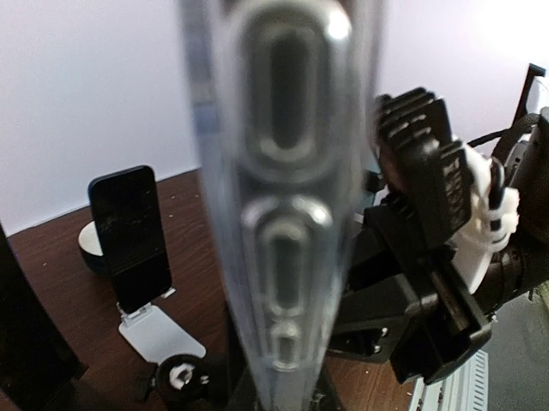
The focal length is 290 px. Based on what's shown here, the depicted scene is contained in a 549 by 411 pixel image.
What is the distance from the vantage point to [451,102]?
1.883ft

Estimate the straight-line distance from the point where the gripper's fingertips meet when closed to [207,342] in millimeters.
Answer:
287

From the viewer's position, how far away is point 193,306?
1.269 ft

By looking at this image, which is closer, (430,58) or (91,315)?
(91,315)

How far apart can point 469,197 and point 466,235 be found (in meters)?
0.032

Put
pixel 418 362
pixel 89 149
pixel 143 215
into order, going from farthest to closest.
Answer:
pixel 89 149
pixel 143 215
pixel 418 362

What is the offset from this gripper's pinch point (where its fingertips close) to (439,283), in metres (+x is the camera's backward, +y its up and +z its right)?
(-0.025, 0.020, 0.072)

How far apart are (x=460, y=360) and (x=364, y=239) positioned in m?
0.079

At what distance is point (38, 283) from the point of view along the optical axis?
330 millimetres

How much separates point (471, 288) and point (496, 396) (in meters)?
0.389

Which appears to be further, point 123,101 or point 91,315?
point 123,101

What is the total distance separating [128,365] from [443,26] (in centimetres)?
87.6

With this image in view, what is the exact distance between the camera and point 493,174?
0.075 meters

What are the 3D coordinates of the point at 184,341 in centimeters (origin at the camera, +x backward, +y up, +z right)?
(-32.4, -16.0, -12.3)

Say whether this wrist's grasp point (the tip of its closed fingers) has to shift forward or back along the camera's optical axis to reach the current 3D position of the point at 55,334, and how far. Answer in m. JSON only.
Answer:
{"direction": "forward", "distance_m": 0.069}

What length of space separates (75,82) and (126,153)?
22.4cm

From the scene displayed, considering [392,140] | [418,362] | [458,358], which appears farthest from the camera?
[418,362]

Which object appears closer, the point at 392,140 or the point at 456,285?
the point at 392,140

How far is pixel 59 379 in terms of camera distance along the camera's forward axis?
0.155 m

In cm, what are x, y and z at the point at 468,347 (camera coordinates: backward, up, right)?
(-9.5, -5.6, 7.9)

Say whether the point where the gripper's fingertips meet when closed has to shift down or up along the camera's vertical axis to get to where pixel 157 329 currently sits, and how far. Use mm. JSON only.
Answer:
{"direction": "down", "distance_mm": 95}

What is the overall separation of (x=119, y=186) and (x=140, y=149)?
49.7 cm

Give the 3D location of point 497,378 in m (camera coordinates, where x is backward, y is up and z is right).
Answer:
(-0.323, -0.267, 0.351)

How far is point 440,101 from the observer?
0.071 meters

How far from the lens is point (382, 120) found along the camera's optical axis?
0.080 m

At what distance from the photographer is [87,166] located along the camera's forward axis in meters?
0.540

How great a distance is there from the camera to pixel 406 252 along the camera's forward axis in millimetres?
130
